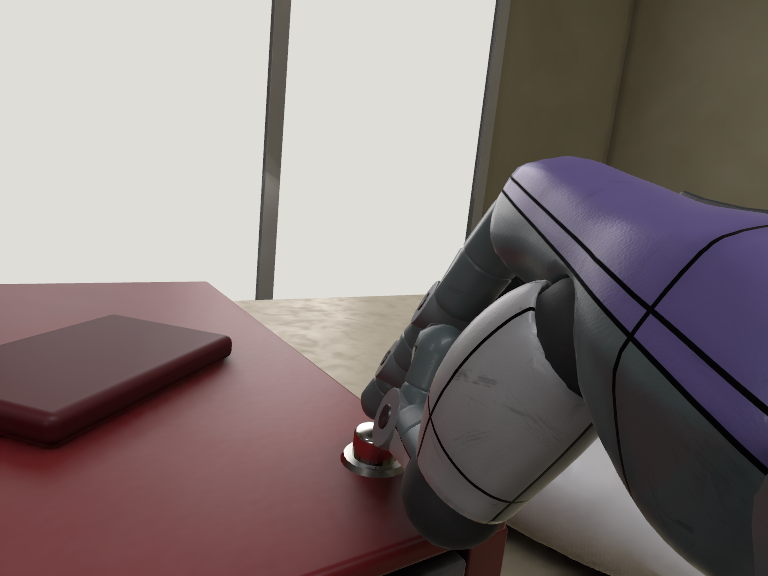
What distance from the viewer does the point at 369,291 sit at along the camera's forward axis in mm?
1985

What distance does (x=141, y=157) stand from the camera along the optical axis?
1.479 metres

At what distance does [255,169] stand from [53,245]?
594mm

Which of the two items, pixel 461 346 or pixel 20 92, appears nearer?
pixel 461 346

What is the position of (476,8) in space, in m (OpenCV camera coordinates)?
(0.343, -1.035, 1.972)

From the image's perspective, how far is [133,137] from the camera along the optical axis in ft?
4.785

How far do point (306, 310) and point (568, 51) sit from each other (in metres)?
2.099

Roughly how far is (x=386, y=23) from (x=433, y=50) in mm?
211

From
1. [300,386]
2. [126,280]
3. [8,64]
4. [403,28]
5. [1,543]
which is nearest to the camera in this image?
[1,543]

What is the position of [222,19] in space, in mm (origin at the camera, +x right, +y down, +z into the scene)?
(-460, -764, 1515)

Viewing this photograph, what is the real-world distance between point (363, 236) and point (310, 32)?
0.681 m

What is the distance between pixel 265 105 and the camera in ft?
5.355

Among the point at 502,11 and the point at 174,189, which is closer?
the point at 174,189

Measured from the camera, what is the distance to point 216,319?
34.0cm

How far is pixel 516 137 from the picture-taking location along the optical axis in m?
2.232

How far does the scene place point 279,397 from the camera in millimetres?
231

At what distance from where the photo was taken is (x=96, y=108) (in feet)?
4.586

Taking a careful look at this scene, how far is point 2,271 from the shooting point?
1.364m

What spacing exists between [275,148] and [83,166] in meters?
0.530

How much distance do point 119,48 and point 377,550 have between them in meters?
1.595

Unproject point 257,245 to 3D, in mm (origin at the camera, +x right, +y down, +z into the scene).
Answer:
(-407, -137, 1714)

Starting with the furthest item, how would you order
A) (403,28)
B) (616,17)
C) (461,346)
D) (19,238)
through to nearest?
(616,17), (403,28), (19,238), (461,346)

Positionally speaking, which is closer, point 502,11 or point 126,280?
point 126,280
